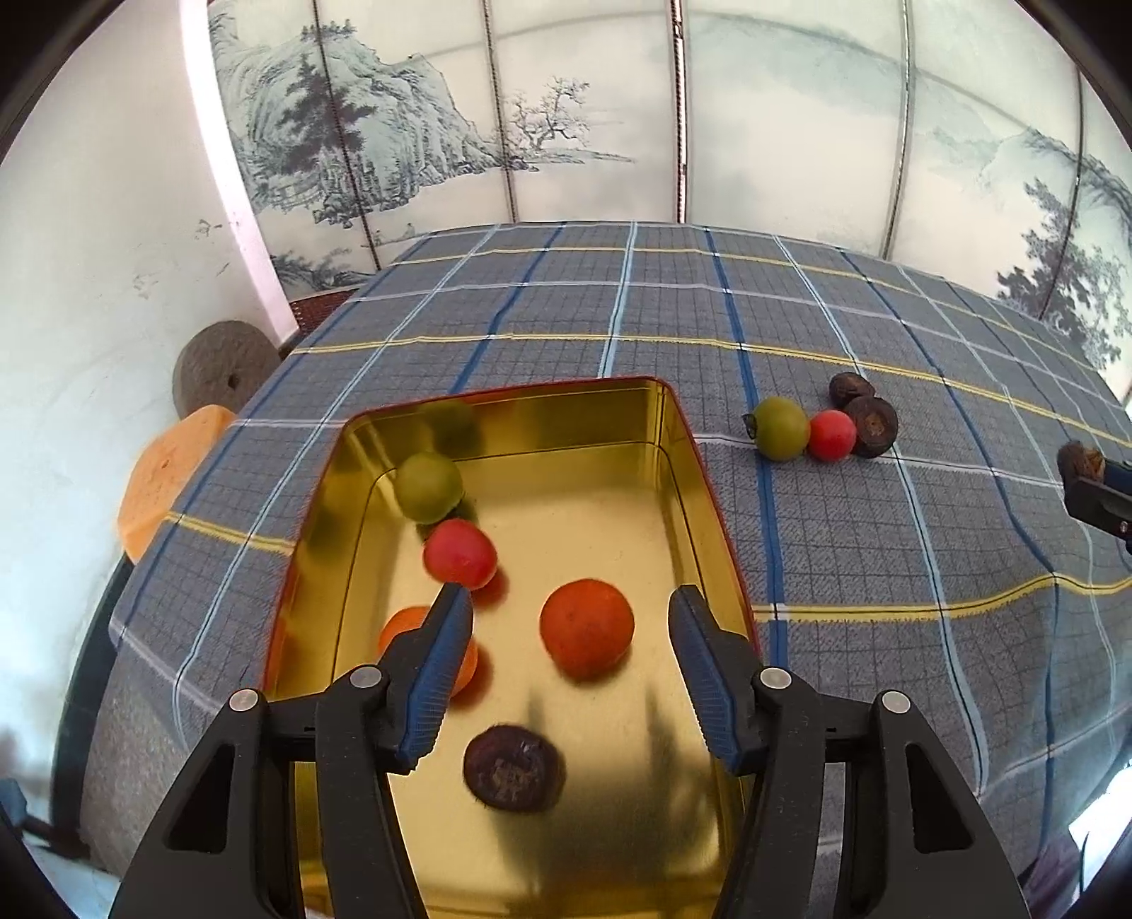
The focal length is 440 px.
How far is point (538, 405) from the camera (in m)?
0.23
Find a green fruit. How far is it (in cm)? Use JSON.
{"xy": [426, 486], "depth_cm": 20.8}
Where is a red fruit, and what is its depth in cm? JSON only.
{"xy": [833, 434], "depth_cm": 21.7}
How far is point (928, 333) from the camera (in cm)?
33.6
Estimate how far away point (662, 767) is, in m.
0.14
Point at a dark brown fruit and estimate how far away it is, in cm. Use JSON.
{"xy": [513, 770], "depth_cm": 12.5}
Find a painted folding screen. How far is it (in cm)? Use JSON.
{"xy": [566, 106], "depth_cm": 72.8}
